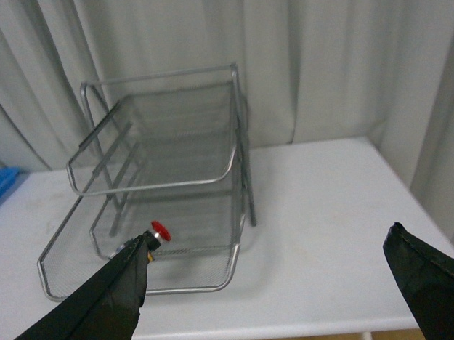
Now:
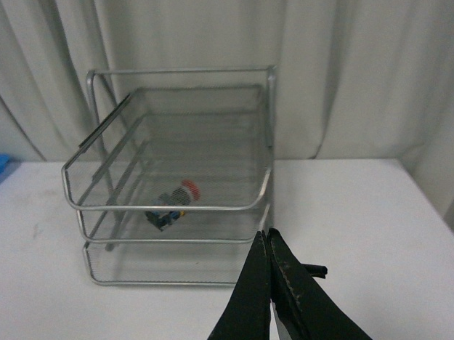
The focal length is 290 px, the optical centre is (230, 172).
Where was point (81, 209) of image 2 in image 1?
[86, 195]
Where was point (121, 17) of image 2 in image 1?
[106, 35]
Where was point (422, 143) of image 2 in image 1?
[384, 120]
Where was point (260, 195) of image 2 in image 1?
[229, 167]
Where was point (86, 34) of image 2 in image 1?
[77, 53]
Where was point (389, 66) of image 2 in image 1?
[342, 54]
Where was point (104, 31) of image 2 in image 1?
[92, 49]
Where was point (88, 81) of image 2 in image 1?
[82, 92]
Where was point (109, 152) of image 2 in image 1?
[105, 151]
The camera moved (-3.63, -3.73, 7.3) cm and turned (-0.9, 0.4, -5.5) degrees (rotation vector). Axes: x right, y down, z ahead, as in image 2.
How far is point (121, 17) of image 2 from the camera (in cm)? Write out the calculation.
Same point in image 1: (106, 35)
Lens distortion: small
With the camera's turn undone = (106, 35) rotated by (0.9, -0.4, 5.5) degrees = (117, 17)
Shift in x = 117 - 121 = -4 px, too small to triangulate
Estimated depth ≈ 47.5 cm
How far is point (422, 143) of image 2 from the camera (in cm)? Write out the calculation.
Same point in image 1: (384, 120)
Lens distortion: small
With the camera's turn undone = (384, 120) rotated by (0.9, -0.4, 5.5) degrees = (386, 130)
Shift in x = 386 - 422 = -36 px
Pixels from centre = 386 - 230 = 156 px
Depth = (focal length × move right - pixels from centre × move ahead) / shift = (290 × (-3.63) - 156 × 7.3) / (-36) = (-1052.7 - 1138.8) / (-36) = -2191.5 / (-36) = 60.9 cm
